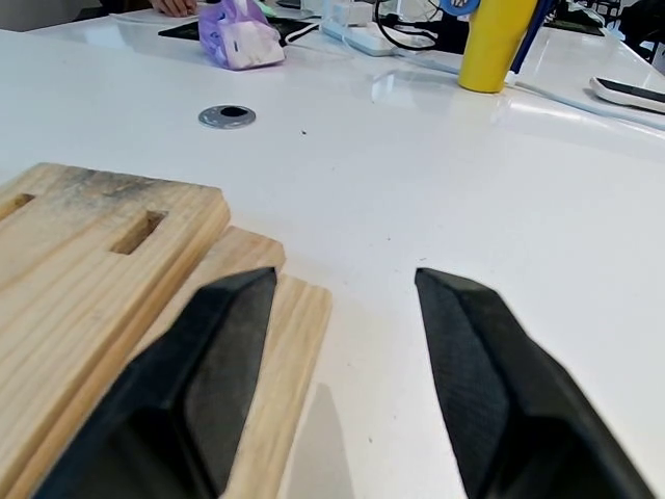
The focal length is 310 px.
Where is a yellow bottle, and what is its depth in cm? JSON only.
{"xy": [498, 43], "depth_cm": 41.6}
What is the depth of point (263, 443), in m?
0.108
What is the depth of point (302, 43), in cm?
61.5
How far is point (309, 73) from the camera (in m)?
0.477
